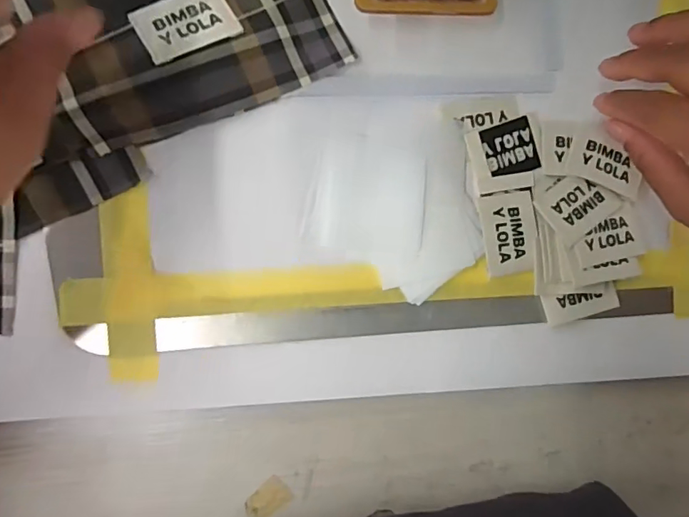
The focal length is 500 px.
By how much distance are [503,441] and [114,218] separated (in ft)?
0.868

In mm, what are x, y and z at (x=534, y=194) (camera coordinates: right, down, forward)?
(116, -39, 288)

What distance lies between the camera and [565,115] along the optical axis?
0.291 m

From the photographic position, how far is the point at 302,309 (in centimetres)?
29.0

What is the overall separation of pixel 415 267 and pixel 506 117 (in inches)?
4.23

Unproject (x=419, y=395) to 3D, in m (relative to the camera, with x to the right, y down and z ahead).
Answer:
(0.048, 0.086, 0.304)

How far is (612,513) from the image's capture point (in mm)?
237

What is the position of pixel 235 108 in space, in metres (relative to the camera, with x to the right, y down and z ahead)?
(-0.057, -0.082, 0.290)

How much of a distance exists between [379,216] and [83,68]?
16.8 cm

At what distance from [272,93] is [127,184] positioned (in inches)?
3.65

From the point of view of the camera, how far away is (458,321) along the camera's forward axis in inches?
11.35

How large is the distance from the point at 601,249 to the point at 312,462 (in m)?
0.216

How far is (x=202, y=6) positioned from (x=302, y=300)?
16.9 cm

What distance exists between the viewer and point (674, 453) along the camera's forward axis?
0.990ft

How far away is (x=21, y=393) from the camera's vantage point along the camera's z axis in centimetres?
28.6

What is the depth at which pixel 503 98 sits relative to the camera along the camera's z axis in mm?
295

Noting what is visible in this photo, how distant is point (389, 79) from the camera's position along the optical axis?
11.63 inches

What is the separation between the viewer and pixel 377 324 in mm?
291
